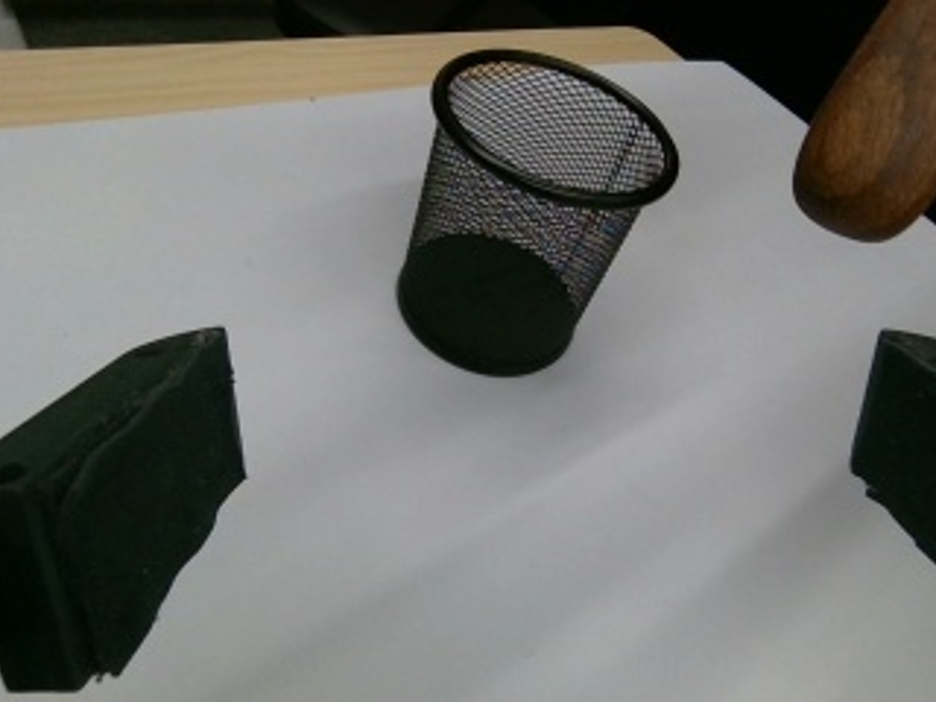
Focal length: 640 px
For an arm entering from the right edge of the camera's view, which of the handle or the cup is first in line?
the handle
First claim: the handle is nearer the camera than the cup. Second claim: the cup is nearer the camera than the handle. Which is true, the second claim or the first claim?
the first claim
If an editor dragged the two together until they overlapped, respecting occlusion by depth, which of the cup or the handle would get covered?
the cup
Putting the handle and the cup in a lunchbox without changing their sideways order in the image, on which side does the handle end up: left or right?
right
